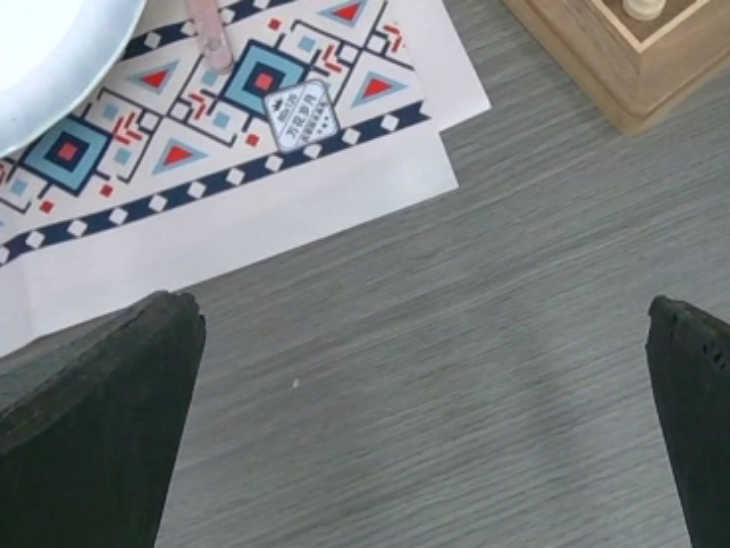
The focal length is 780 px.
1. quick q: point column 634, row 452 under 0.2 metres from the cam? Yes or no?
No
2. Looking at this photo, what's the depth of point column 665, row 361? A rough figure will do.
0.14 metres
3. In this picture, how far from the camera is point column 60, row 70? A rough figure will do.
0.34 metres
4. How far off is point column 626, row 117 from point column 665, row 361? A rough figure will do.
0.20 metres
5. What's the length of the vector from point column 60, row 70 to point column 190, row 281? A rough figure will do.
0.11 metres
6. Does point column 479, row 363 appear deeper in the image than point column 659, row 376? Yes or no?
Yes
